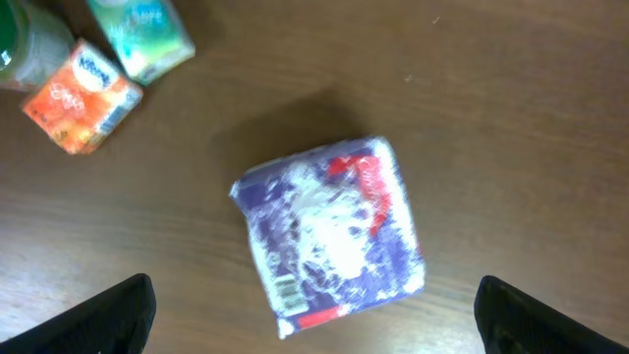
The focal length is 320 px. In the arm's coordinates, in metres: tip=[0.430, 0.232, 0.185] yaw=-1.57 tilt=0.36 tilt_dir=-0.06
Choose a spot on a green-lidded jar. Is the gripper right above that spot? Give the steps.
Green-lidded jar: pixel (35, 35)
Spot straight below the gripper: (308, 213)
Gap right in the picture ≈ -0.193 m
Gap up in the picture ≈ 0.124 m
Picture right, in the arm's axes = (cos(yaw), sin(yaw)) = (cos(-1.57), sin(-1.57)) = (0.001, -1.000)
Picture up, in the arm's axes = (-sin(yaw), cos(yaw)) = (1.000, 0.001)
Move = gap right × picture right + gap up × picture up = -0.193 × (0.001, -1.000) + 0.124 × (1.000, 0.001) = (0.124, 0.193) m
New position = tip + move = (0.430, 0.232) + (0.124, 0.193) = (0.554, 0.425) m
Length of the move = √(0.124² + 0.193²) = 0.229 m
Lined up (within 0.02 m)? 0.229 ≥ 0.02, so no
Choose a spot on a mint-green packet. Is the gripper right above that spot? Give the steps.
Mint-green packet: pixel (141, 23)
Spot straight below the gripper: (308, 213)
Gap right in the picture ≈ -0.128 m
Gap up in the picture ≈ 0.141 m
Picture right, in the arm's axes = (cos(yaw), sin(yaw)) = (cos(-1.57), sin(-1.57)) = (0.001, -1.000)
Picture up, in the arm's axes = (-sin(yaw), cos(yaw)) = (1.000, 0.001)
Move = gap right × picture right + gap up × picture up = -0.128 × (0.001, -1.000) + 0.141 × (1.000, 0.001) = (0.141, 0.128) m
New position = tip + move = (0.430, 0.232) + (0.141, 0.128) = (0.571, 0.360) m
Length of the move = √(0.141² + 0.128²) = 0.190 m
Lined up (within 0.02 m)? 0.190 ≥ 0.02, so no
